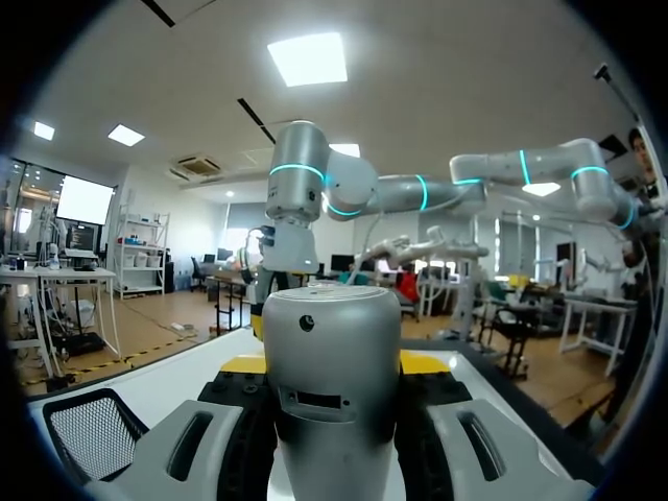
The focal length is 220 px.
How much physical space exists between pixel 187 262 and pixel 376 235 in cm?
443.3

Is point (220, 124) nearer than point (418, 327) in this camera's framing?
Yes

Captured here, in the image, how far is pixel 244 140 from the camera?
265.2 centimetres

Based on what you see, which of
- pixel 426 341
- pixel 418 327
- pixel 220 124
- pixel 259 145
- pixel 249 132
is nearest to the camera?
pixel 426 341

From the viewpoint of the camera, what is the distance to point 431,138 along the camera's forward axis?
2.357m

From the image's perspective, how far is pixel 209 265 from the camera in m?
4.576

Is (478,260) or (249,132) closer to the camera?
(478,260)

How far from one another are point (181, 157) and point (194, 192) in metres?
1.746

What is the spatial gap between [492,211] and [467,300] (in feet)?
11.228

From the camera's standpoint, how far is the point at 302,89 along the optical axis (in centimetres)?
170.6

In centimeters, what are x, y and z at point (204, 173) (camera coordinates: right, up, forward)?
(-274.6, 171.7, 366.6)

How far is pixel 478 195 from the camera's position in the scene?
0.493 m

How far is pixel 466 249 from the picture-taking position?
1.700 m

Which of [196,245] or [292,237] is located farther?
[196,245]

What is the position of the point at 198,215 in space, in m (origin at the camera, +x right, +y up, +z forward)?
(-3.466, 1.052, 4.621)

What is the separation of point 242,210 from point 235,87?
144.33 inches

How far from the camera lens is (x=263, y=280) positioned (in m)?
0.349

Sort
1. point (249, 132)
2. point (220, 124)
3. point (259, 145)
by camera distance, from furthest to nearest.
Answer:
1. point (259, 145)
2. point (249, 132)
3. point (220, 124)

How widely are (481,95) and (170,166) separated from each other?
16.349ft

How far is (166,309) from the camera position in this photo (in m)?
2.670

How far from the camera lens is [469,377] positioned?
0.342 metres

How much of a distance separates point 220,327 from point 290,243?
240.1cm

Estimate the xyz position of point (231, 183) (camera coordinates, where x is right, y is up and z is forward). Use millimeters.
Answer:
(-2215, 1540, 3985)
